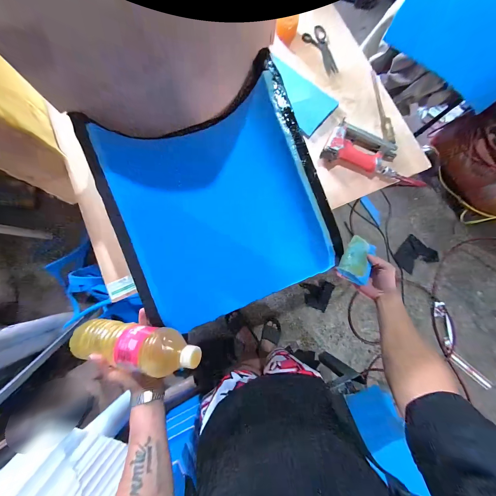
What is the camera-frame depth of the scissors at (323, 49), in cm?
71.6
